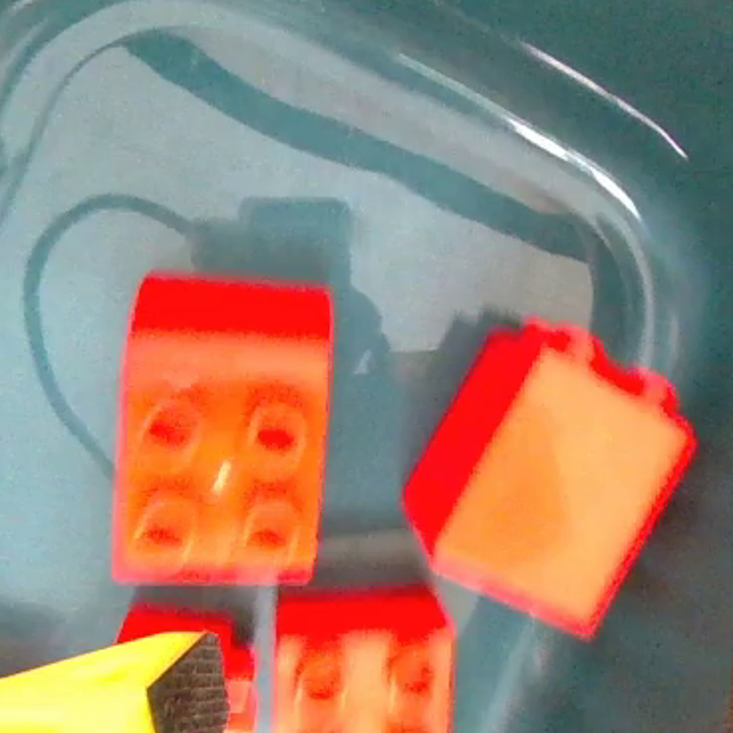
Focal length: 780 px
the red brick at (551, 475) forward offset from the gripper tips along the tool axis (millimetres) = 37
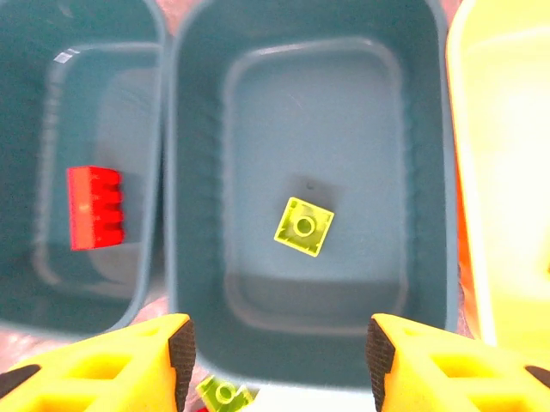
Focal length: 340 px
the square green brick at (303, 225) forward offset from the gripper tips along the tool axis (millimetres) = 135
